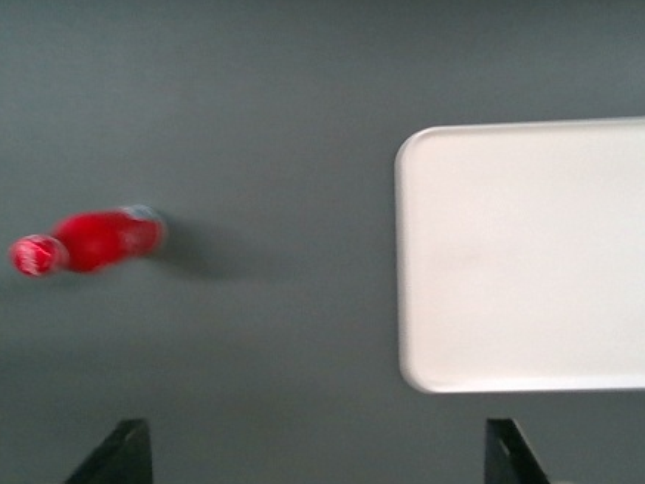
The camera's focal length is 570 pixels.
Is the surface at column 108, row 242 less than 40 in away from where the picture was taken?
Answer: yes
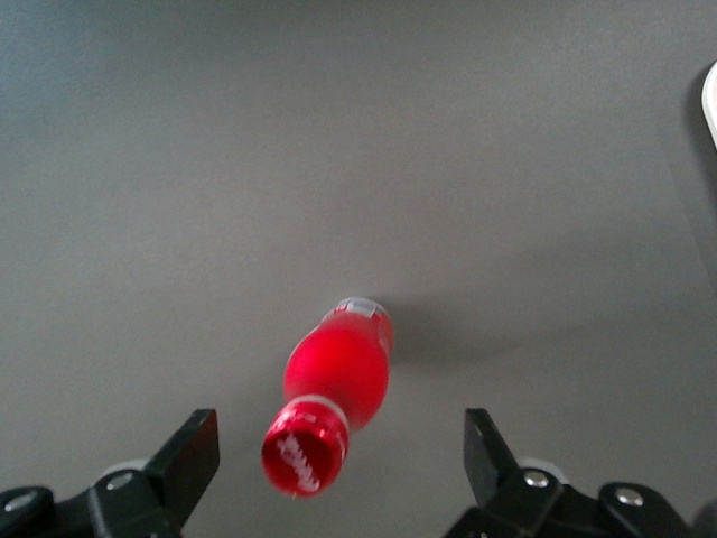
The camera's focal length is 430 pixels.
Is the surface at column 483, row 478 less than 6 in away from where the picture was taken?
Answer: yes
